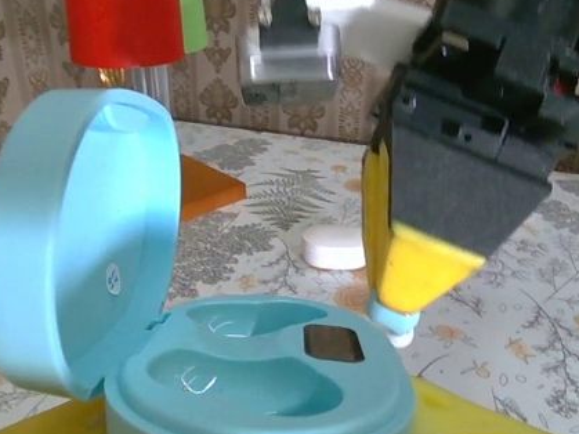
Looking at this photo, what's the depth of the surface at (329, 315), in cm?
The camera is 9.1 centimetres from the surface at (329, 315).

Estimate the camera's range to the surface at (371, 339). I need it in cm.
It's roughly 8.2 centimetres from the lens.

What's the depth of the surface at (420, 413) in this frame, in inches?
It's about 2.9 inches away.

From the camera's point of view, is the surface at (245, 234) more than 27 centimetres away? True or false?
True.

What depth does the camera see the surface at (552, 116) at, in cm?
Close to 17.5 centimetres.

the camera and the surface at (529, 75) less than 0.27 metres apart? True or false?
True.

